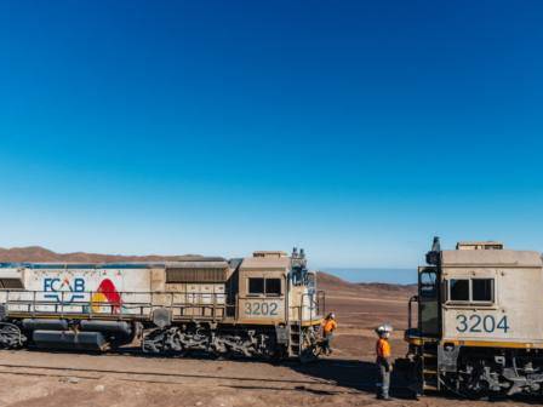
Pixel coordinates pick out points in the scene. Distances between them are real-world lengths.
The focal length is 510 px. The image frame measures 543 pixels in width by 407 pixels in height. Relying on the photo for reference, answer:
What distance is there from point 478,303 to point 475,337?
0.85 metres

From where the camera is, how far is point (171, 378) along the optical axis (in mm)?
16146

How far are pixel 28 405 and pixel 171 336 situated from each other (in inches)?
316

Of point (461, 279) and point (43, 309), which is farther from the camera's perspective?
point (43, 309)

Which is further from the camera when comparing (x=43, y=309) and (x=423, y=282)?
(x=43, y=309)

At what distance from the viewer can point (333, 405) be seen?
1230 cm

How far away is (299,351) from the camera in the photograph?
60.7ft

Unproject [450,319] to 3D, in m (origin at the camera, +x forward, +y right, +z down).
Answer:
(12.59, 4.58, 2.98)

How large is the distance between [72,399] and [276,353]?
8133 millimetres

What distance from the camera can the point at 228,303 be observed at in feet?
66.2

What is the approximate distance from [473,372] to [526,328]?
1.74 metres

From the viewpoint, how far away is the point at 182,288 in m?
20.9

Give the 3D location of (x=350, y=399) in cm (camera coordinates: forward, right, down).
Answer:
(1289, 209, 516)

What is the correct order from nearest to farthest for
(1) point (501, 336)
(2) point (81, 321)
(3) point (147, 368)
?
(1) point (501, 336), (3) point (147, 368), (2) point (81, 321)

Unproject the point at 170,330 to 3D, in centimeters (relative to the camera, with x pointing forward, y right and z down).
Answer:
(2063, -409, 522)

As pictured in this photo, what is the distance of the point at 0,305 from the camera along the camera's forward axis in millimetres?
23110

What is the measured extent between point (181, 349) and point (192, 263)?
3.52 meters

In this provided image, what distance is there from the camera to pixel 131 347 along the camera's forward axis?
23993 millimetres

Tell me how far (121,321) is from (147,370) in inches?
154

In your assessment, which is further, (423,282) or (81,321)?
(81,321)

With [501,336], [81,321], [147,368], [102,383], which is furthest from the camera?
[81,321]

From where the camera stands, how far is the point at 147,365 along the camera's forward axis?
61.9ft

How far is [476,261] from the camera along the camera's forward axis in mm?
12727
